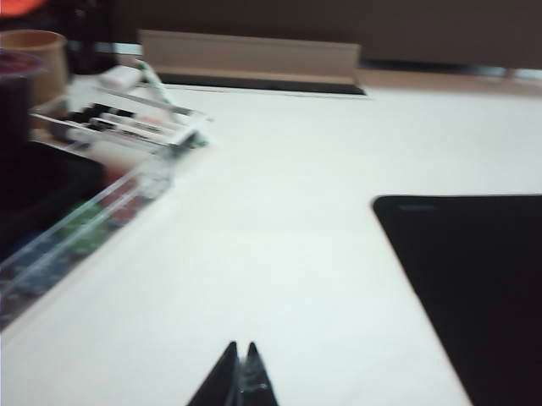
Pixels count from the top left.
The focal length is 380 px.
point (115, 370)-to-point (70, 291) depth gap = 4.4 centimeters
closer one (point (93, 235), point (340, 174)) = point (93, 235)
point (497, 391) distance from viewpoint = 22.4 centimeters
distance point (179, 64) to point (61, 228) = 47.0 centimeters
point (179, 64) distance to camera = 65.5 centimeters
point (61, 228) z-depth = 25.9 centimeters
